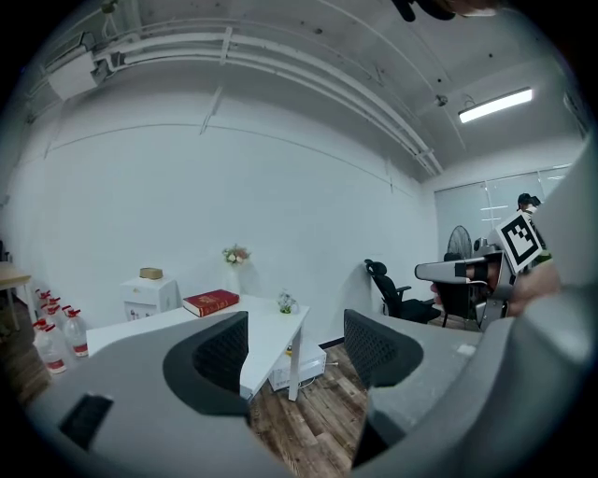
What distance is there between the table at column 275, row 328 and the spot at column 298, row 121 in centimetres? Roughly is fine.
Approximately 191 centimeters.

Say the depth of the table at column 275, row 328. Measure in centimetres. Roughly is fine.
Close to 56 centimeters.

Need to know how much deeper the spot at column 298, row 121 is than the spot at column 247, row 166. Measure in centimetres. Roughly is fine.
23 centimeters, approximately.

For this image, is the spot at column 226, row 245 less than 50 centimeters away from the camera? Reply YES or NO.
NO

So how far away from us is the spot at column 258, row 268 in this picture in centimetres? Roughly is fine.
That's 112 centimeters.

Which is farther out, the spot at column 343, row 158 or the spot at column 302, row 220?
The spot at column 343, row 158 is more distant.

